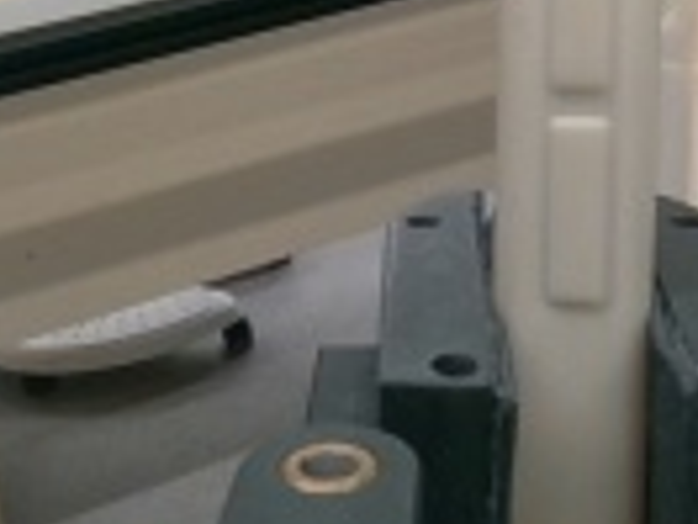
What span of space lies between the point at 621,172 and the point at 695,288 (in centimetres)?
1.4

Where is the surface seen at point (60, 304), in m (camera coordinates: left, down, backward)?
(0.337, 0.049, -1.387)

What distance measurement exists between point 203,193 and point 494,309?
4.367 feet

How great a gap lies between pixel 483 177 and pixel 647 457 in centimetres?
146.8

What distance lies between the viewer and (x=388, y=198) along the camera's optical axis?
150.3 cm

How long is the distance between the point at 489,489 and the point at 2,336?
1.359 m

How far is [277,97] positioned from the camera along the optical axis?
1391 millimetres

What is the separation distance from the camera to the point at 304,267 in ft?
7.262

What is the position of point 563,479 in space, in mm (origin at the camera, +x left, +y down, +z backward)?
(-16, 16, -87)

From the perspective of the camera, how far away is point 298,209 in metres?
1.457

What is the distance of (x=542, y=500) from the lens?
88 millimetres

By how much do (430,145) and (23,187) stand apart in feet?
1.669

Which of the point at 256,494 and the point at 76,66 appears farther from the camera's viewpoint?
the point at 76,66

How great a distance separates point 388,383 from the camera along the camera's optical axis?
7.8 centimetres

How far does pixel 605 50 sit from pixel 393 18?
135.7 centimetres

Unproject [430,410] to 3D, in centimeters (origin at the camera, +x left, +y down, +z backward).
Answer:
(-0.6, 1.0, -7.8)

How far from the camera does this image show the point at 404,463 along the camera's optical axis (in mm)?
73

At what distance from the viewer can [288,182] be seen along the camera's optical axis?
1.440m

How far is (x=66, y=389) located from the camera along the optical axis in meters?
1.959
